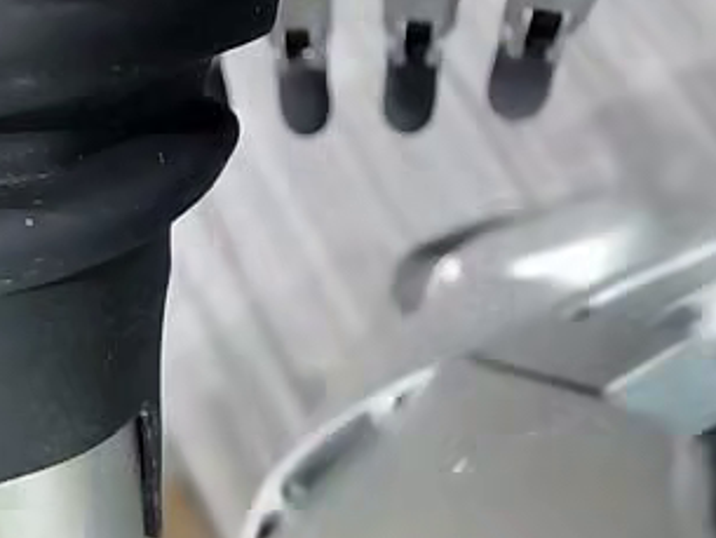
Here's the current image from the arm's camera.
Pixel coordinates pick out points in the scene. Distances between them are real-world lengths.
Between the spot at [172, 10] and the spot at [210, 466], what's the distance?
661mm
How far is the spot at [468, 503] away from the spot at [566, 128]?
405mm
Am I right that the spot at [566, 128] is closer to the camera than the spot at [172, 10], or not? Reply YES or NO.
NO
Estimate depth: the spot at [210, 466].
673mm
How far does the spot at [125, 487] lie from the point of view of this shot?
78mm
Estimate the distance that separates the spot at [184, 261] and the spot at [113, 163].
614mm
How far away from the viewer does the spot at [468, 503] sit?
199mm
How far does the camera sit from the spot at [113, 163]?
60mm
